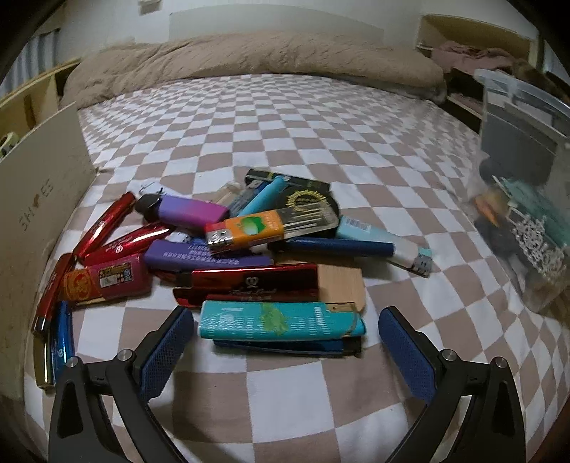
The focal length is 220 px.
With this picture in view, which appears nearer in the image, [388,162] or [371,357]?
[371,357]

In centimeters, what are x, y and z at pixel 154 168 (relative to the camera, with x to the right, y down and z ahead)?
(-15.2, -8.8, 21.0)

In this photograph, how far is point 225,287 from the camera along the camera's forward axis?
0.367ft

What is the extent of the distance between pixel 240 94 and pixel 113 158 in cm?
34.6

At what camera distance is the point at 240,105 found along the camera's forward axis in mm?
377

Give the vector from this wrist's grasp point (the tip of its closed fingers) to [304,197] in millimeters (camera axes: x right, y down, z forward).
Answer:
(12, -73, 35)

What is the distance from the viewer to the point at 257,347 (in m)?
0.102

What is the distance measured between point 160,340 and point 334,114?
1.449 feet

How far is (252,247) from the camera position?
0.134 metres

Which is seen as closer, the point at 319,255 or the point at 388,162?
the point at 319,255

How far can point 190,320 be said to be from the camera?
103 mm

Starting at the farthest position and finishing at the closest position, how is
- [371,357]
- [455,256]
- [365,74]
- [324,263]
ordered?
[365,74]
[455,256]
[324,263]
[371,357]

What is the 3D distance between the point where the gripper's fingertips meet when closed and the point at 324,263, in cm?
3.5

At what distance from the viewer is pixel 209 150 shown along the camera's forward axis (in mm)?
241

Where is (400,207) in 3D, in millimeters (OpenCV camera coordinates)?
(112, -37, 194)

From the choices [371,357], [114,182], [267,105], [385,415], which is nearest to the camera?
[385,415]

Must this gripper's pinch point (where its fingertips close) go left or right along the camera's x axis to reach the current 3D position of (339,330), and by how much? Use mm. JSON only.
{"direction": "right", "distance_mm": 25}

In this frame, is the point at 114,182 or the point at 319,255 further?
the point at 114,182

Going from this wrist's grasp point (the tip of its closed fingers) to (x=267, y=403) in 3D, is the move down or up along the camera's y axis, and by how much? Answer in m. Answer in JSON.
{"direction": "down", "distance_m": 0.040}

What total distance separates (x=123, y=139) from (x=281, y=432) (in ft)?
1.449

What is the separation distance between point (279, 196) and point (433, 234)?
14.7cm

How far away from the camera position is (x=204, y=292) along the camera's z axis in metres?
0.112

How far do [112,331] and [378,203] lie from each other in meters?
0.237

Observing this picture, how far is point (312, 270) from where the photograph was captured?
4.49 inches

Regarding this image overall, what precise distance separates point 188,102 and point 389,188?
479mm

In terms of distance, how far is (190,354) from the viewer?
9.9 cm

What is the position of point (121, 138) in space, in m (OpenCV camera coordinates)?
(-0.302, -0.196, 0.280)
